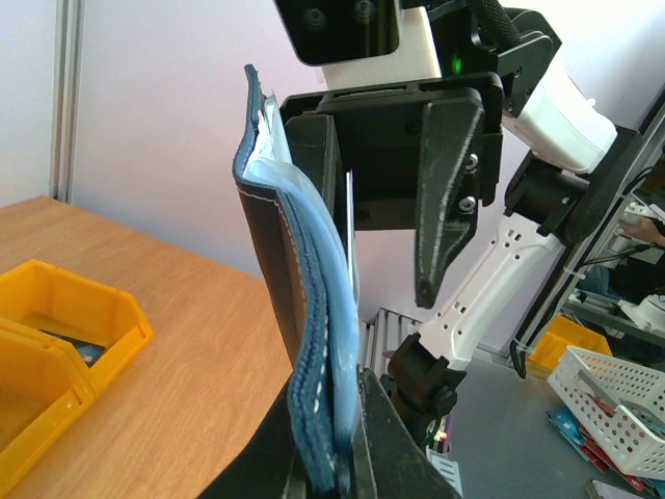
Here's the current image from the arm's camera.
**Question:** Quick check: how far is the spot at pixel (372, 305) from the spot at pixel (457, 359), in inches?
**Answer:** about 15.0 inches

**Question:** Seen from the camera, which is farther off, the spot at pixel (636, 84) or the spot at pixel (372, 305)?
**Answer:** the spot at pixel (372, 305)

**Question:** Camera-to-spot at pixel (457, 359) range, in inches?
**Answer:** about 19.0 inches

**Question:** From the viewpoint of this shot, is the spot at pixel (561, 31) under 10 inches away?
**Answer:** nope

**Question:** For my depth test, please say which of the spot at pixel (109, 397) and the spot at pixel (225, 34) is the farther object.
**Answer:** the spot at pixel (225, 34)

